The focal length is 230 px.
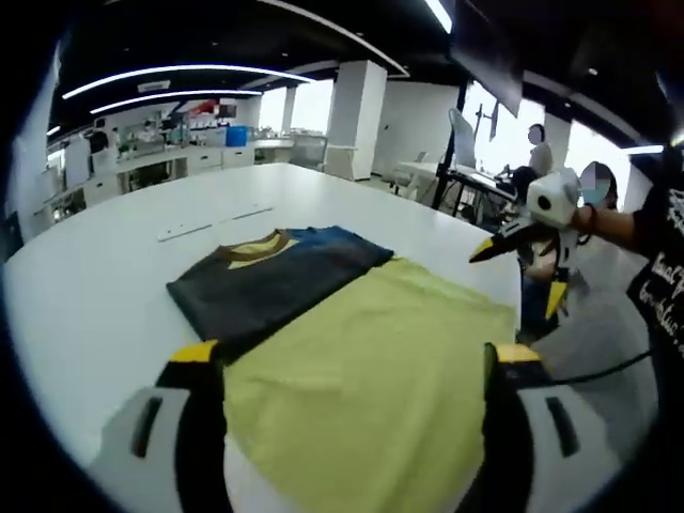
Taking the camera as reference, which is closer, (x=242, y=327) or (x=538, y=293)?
(x=242, y=327)

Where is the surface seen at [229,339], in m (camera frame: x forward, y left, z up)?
(0.187, 0.120, -0.086)

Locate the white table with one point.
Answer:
(86, 289)

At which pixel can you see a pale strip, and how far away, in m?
(215, 222), 0.429 m

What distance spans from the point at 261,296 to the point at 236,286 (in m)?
0.040

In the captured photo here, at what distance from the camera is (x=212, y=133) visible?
223.1cm

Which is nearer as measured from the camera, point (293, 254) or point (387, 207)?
point (293, 254)

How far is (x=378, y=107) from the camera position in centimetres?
410.3

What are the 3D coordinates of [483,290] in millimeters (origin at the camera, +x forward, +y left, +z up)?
(349, -236, -68)

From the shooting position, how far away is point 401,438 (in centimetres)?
13.7

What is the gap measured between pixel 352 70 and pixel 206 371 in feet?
16.656

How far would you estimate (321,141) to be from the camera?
2613mm

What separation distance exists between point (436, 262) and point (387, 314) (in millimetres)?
192

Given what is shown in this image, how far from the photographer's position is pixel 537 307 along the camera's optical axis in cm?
64.3

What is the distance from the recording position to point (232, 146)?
7.272ft

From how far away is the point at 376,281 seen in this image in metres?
0.334

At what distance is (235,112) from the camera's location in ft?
13.456

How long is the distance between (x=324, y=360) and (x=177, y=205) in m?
0.593

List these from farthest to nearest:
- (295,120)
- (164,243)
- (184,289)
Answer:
(295,120) → (164,243) → (184,289)
